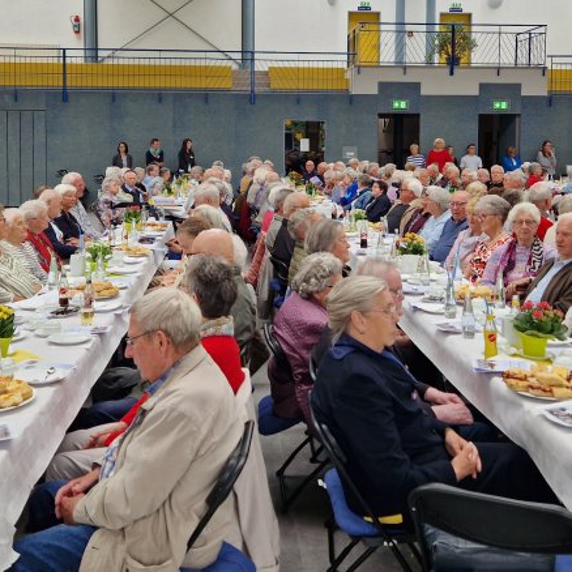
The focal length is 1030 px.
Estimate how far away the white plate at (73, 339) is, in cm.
471.5
